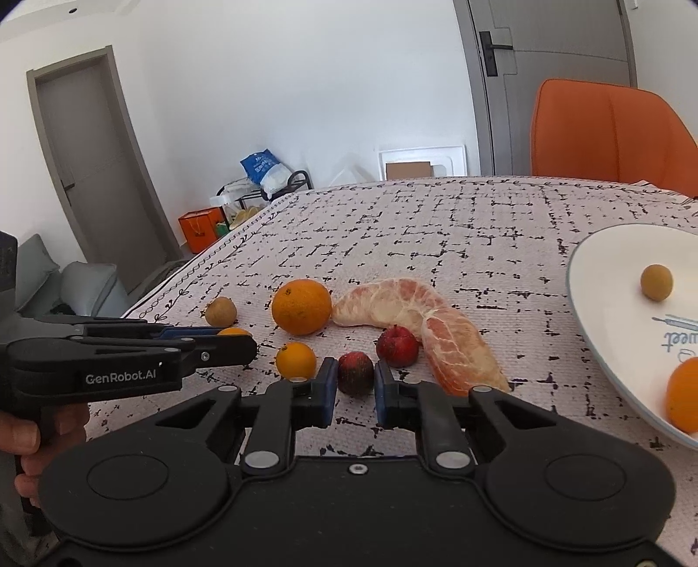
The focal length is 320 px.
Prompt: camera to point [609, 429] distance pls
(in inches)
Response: 5 in

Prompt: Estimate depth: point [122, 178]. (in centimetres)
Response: 195 cm

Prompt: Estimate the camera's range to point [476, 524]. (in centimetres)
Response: 4 cm

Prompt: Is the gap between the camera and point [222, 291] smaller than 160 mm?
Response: Nope

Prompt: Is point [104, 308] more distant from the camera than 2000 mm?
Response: Nope

